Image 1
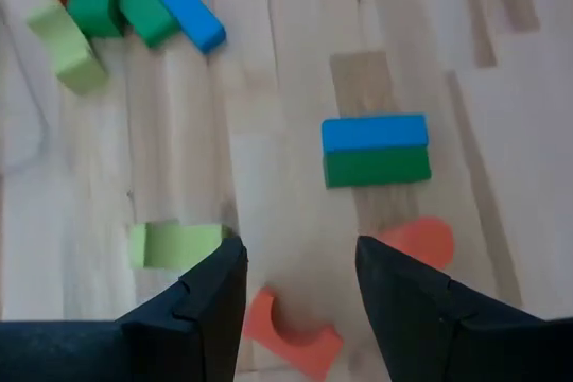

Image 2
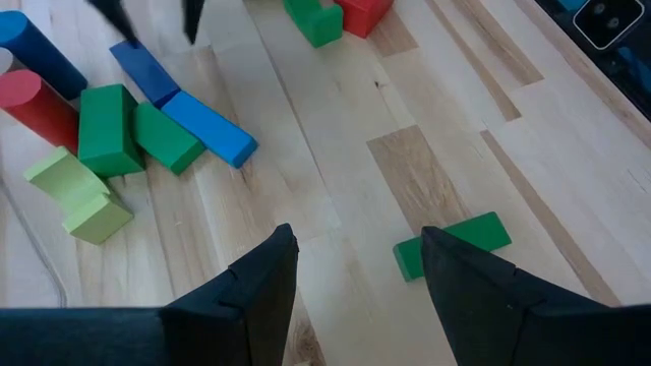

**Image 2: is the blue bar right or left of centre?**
Left

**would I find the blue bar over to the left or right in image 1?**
Right

